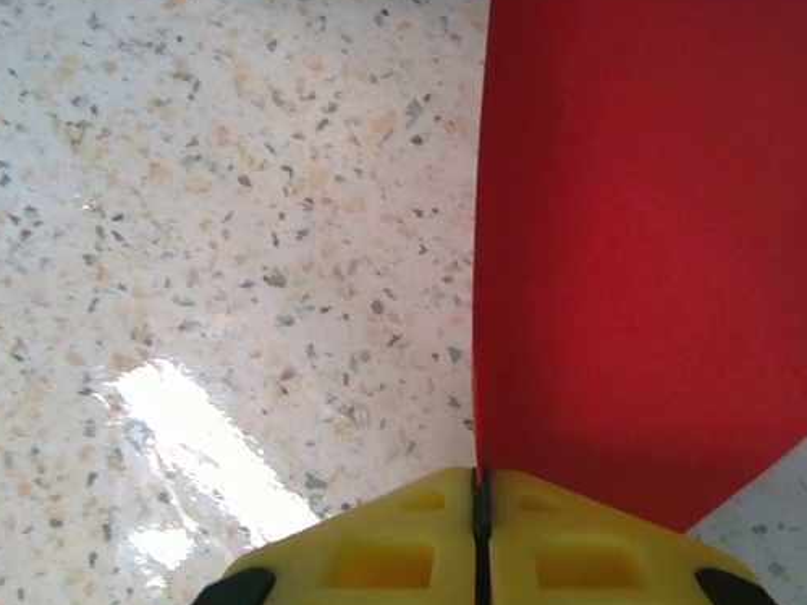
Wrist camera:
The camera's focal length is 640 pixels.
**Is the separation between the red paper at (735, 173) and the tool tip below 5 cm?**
no

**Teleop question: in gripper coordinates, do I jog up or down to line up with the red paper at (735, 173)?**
up

